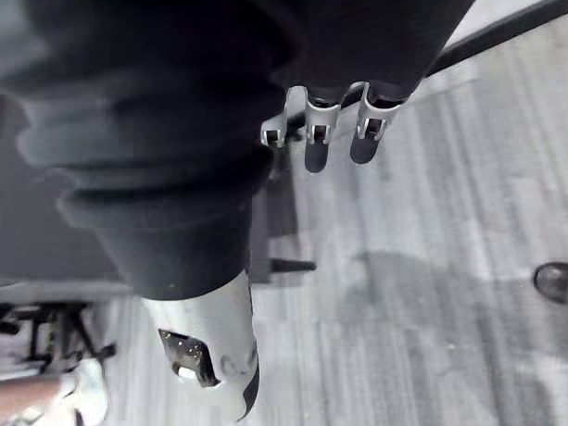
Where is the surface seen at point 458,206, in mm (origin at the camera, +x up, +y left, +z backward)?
(12, -356, -586)

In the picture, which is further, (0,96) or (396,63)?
(0,96)

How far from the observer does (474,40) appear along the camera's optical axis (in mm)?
587

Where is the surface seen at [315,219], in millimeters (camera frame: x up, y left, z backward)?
(-16, -86, -762)

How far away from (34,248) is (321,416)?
674 mm

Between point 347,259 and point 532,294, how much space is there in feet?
1.120

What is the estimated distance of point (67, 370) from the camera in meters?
1.128

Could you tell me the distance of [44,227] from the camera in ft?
0.845

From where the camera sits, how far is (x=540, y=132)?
1.764 ft

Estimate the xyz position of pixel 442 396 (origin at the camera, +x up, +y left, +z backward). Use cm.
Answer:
(-35.2, -30.3, -52.9)

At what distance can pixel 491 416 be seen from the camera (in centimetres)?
48.5

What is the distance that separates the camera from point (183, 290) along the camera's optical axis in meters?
0.065

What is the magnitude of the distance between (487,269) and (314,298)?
14.61 inches

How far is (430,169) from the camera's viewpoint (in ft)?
2.064

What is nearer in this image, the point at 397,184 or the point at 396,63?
the point at 396,63

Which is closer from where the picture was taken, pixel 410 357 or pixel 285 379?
pixel 410 357

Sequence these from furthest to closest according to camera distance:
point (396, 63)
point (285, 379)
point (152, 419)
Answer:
point (152, 419) → point (285, 379) → point (396, 63)

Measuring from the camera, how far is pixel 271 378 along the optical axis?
28.88 inches

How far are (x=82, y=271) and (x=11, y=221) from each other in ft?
0.244

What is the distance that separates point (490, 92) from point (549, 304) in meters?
0.423

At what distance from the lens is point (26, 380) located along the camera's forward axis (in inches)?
39.14

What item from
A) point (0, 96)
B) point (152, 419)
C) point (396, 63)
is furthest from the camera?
point (152, 419)

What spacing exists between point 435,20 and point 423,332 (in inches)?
24.95
